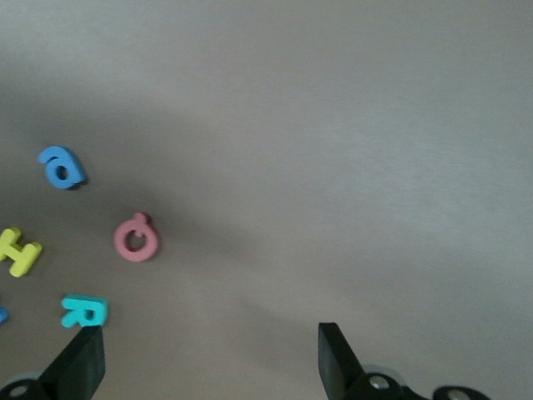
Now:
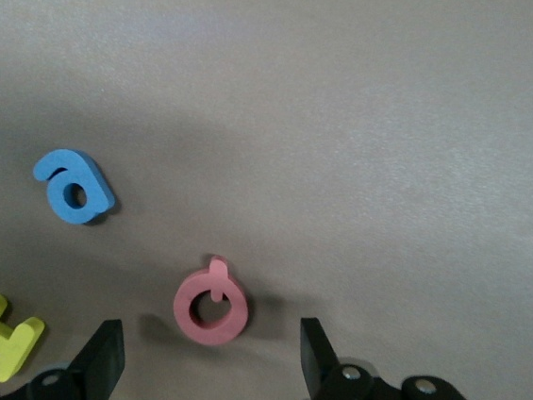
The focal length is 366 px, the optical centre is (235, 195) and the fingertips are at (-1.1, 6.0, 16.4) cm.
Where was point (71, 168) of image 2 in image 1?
[60, 157]
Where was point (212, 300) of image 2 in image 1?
[136, 236]
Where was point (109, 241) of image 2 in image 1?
[80, 199]
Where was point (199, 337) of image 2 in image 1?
[129, 256]
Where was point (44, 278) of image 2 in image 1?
[42, 219]
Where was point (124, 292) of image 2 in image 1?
[87, 229]
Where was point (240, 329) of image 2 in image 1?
[153, 253]
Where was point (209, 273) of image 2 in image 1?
[135, 221]
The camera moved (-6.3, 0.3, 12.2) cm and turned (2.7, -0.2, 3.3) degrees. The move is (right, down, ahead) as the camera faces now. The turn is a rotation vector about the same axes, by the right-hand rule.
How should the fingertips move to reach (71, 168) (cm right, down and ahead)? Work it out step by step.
Same point in image 1: (60, 157)
Lens distortion: small
Without the rotation = (60, 157) rotated by (-2.7, 0.2, -3.3) degrees = (61, 184)
Disparity in y = 184 - 168 = 16 px
Pixels from centre = 184 - 195 = -11 px
Depth = (focal length * move down - pixels from centre * move ahead) / disparity = (366 * 0.3 - (-11) * 12.2) / 16 = (109.8 - (-134.2)) / 16 = 244 / 16 = 15.2 cm
Right of the camera = (x - centre x) * depth / focal length = (71 - 235) * 15.2 / 366 = -6.8 cm
Down from the camera = (y - centre y) * depth / focal length = (168 - 195) * 15.2 / 366 = -1.1 cm
From the fingertips = (right, down, depth) - fingertips = (-6.8, -1.1, 15.2) - (-1.1, 6.0, 16.4) = (-5.7, -7.1, -1.2) cm
Between the fingers? no
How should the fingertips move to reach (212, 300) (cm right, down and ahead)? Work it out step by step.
Same point in image 1: (136, 236)
Lens distortion: small
Without the rotation = (136, 236) rotated by (-2.7, 0.2, -3.3) degrees = (140, 259)
Disparity in x = 140 - 212 = -72 px
Pixels from centre = 140 - 235 = -95 px
Depth = (focal length * move right - pixels from centre * move ahead) / disparity = (366 * (-6.3) - (-95) * 12.2) / (-72) = (-2305.8 - (-1159)) / (-72) = -1146.8 / (-72) = 15.9 cm
Right of the camera = (x - centre x) * depth / focal length = (212 - 235) * 15.9 / 366 = -1.0 cm
Down from the camera = (y - centre y) * depth / focal length = (300 - 195) * 15.9 / 366 = 4.6 cm
From the fingertips = (right, down, depth) - fingertips = (-1.0, 4.6, 15.9) - (-1.1, 6.0, 16.4) = (0.1, -1.4, -0.5) cm
Between the fingers? maybe
